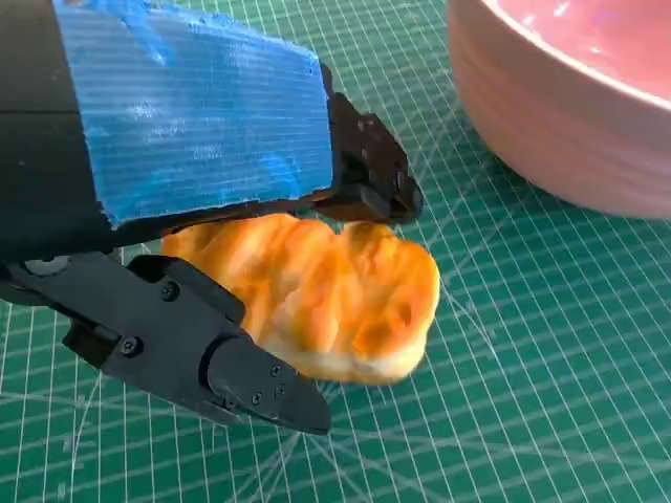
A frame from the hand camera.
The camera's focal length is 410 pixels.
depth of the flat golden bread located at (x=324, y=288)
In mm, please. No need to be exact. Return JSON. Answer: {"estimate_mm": 134}
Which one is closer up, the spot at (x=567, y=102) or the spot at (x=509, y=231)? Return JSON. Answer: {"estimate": "spot at (x=567, y=102)"}
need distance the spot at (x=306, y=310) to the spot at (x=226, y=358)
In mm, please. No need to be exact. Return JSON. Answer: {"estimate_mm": 44}
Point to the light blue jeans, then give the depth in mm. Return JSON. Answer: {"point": null, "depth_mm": null}
